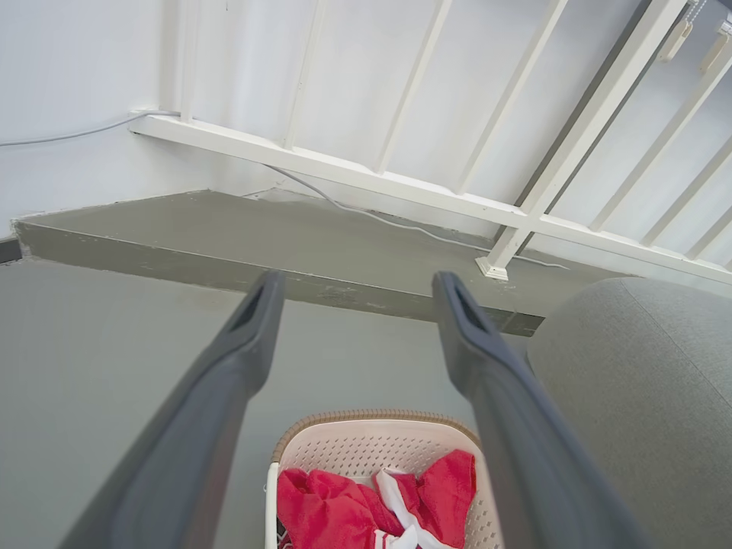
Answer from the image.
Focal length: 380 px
- quick q: the spot at pixel <16, 243> under 130 cm from the cam?
= yep
- What is the distance between the camera and the spot at pixel <73, 249>? I need it in cm. Number only.
= 62.4
- What's the z-distance of the spot at pixel <465, 479> from the camera? I need it in cm. Number only.
= 49.2
- Tell me the distance between the camera and the spot at pixel <319, 306>. I need it in cm. Number only.
= 77.9
- what is distance between the spot at pixel <341, 354> and the spot at pixel <570, 393>
I need it in cm. Number only.
= 38.5
- What's the range from the camera to the spot at pixel <570, 393>? I need it in cm. Number only.
= 61.0
